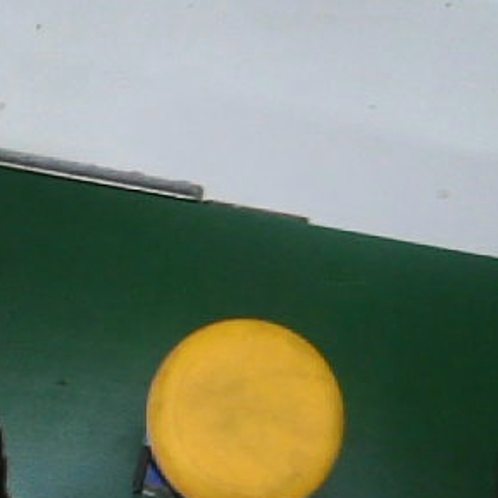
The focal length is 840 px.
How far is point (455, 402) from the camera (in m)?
0.242
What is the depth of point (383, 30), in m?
0.358
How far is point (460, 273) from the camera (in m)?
0.253
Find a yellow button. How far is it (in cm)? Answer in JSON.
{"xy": [245, 400], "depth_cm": 15.5}
